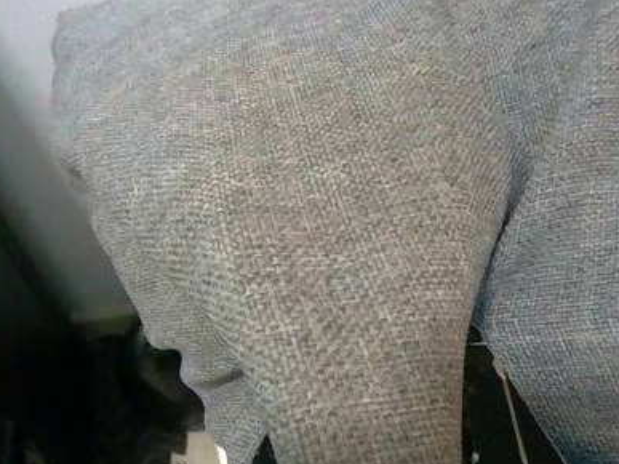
camera to the grey pillow seen at 375,413 distance pls

6.3 cm

camera to the surface at 485,170 distance pls

9.1 cm

camera to the surface at 179,144 distance pls

9.4 cm

camera to the surface at 288,69 distance pls

10.2 cm

